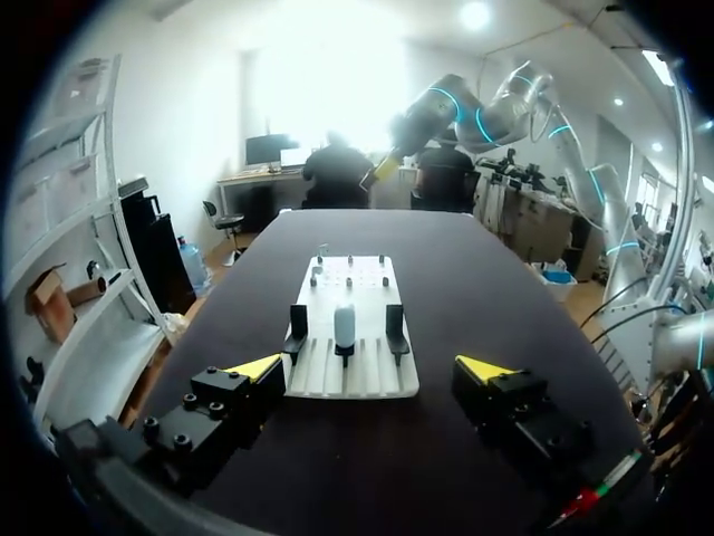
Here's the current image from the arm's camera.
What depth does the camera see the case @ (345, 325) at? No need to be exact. 244 mm
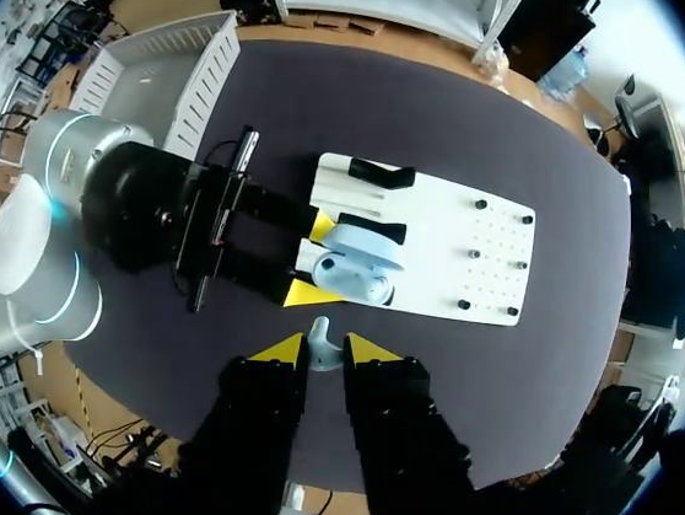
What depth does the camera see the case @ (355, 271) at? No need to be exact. 152 mm
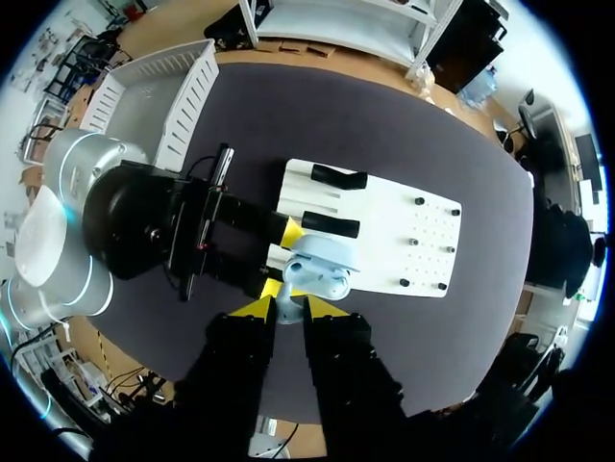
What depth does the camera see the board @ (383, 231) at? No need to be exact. 263 mm
